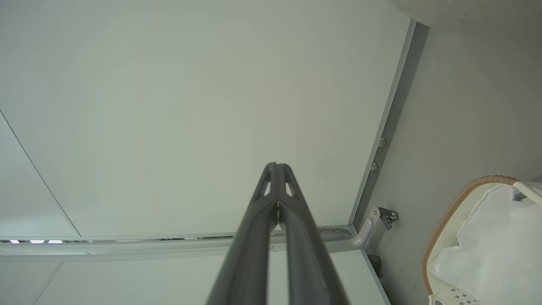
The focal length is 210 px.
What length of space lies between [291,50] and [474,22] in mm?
410

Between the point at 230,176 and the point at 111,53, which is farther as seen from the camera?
the point at 230,176

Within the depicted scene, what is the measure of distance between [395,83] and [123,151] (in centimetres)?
88.8

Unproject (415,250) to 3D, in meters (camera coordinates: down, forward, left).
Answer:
(0.309, 0.635, -0.453)

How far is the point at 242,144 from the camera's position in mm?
694

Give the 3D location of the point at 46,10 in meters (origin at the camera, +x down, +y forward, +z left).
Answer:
(-0.350, 0.471, 0.557)

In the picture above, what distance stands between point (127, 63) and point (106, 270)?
0.715m

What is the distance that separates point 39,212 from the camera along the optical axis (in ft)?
2.462

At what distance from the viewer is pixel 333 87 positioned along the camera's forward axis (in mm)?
615

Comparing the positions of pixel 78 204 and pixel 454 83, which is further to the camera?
pixel 78 204

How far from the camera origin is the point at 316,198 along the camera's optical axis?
840 mm

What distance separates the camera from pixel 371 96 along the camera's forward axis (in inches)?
25.12

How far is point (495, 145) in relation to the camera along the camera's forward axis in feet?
1.340

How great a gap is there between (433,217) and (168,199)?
87.3cm

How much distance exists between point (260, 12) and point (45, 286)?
3.607 ft

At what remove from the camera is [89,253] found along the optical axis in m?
0.781

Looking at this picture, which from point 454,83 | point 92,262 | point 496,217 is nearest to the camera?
point 496,217

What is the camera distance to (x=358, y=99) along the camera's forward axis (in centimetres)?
64.1

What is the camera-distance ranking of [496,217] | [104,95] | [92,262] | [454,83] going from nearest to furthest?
[496,217] → [454,83] → [104,95] → [92,262]

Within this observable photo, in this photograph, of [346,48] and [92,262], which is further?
[92,262]

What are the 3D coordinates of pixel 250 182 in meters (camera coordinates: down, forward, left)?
(0.117, 0.776, 0.075)

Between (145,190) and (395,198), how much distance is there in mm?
908

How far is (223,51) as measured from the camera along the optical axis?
0.550 meters
